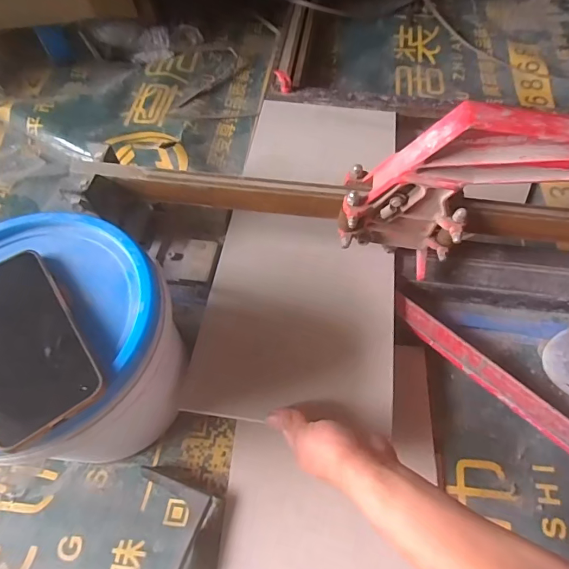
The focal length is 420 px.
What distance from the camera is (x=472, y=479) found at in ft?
1.53

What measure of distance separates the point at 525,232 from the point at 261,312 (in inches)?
12.64

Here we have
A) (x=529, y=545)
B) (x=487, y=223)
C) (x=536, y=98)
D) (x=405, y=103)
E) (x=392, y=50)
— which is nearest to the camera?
(x=529, y=545)

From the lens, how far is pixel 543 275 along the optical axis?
52.8cm

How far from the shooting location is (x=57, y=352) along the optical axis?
0.33 metres

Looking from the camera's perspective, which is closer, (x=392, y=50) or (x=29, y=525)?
(x=29, y=525)

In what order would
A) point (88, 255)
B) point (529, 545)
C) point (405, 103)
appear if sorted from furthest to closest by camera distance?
point (405, 103)
point (88, 255)
point (529, 545)

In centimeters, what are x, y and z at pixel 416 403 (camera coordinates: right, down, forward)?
(16.0, 14.0, 50.1)

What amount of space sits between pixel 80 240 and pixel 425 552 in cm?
38.7

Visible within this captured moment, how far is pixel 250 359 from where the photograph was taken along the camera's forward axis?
1.584 feet

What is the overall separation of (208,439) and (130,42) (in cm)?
75.7

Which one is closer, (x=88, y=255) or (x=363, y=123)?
(x=88, y=255)

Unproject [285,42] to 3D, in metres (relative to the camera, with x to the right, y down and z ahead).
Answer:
(0.003, -0.480, 0.799)

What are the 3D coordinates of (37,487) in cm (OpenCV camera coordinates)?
(-26.4, 21.5, 47.8)

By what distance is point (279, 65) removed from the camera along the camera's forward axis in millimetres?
757

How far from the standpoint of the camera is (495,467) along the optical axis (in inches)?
18.45

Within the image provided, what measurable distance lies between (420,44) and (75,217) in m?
0.80

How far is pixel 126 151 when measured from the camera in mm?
685

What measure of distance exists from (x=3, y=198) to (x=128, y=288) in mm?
429

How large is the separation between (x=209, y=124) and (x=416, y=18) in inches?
21.28

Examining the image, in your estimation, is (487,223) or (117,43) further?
(117,43)

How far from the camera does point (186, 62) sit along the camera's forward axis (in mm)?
802

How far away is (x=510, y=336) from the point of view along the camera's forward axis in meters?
0.54
